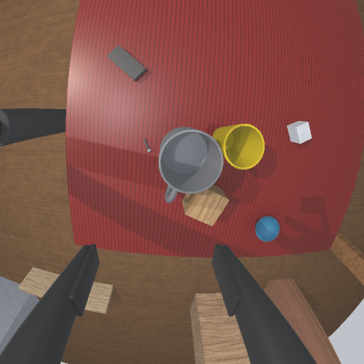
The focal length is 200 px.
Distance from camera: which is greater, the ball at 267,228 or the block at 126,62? the ball
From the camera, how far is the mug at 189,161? about 36.6 cm
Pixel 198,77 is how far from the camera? about 32.2 cm
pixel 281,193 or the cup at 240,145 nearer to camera the cup at 240,145
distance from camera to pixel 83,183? about 36.3 cm
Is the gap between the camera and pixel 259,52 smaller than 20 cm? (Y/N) N
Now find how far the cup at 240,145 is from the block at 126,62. about 24.6 cm
